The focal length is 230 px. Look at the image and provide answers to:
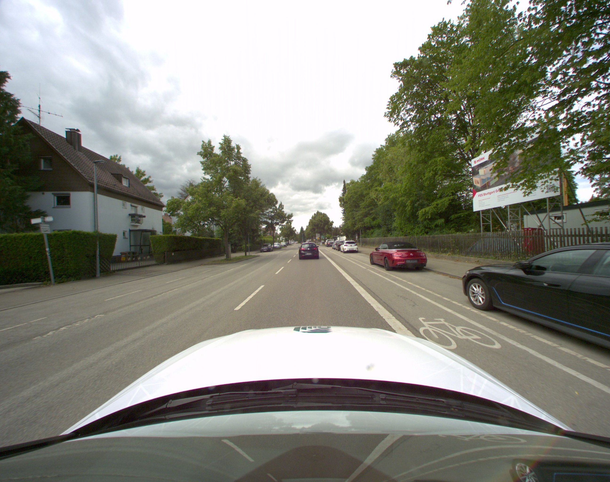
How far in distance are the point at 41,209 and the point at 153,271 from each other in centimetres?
1069

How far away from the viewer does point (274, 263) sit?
17.2 meters

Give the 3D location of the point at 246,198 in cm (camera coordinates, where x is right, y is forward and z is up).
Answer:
(-544, 1969, 351)

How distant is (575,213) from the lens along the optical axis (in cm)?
1116

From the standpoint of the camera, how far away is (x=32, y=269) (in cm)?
1096

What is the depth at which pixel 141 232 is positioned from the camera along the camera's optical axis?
21.9 meters

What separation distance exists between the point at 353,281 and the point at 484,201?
31.4ft

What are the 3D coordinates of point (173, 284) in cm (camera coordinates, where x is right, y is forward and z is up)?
(-586, 983, -189)

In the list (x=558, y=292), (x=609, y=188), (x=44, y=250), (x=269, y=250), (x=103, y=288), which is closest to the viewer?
(x=558, y=292)

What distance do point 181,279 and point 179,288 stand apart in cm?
260

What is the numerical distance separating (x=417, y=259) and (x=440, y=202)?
7.42m

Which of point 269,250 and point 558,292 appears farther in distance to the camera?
point 269,250

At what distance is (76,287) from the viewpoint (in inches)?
383

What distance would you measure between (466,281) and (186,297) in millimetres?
7621

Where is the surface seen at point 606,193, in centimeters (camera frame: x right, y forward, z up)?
(951, 729, 146)

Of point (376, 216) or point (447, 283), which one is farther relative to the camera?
point (376, 216)

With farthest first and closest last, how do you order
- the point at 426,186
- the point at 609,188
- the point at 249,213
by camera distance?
the point at 249,213 → the point at 426,186 → the point at 609,188

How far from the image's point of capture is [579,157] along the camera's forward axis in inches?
255

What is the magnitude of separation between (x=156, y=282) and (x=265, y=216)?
150ft

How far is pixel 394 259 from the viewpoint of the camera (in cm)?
1062

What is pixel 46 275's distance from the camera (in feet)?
36.4

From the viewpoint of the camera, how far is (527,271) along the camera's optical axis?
392cm

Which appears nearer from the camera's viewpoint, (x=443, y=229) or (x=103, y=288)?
(x=103, y=288)
